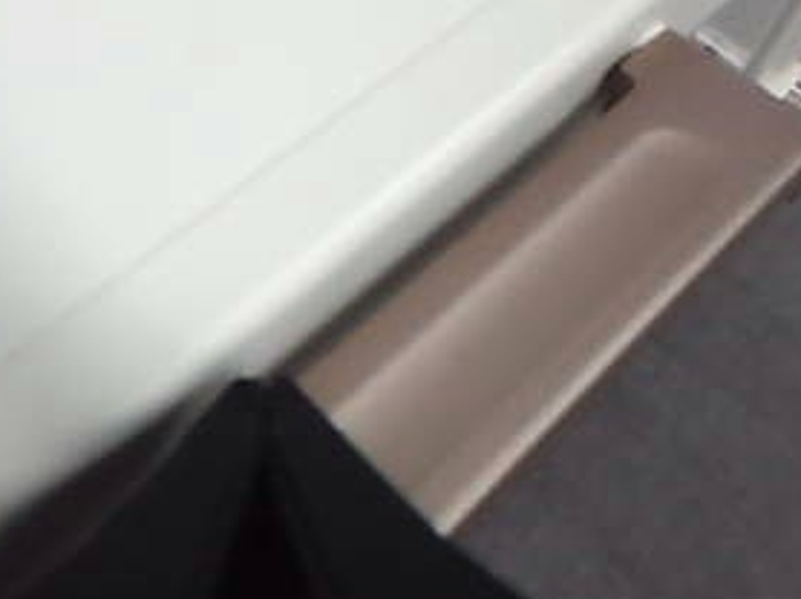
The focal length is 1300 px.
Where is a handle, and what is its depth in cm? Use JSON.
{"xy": [574, 260], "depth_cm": 15.8}
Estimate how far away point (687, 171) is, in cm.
16.8
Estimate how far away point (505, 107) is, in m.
0.152
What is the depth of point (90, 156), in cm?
14.0
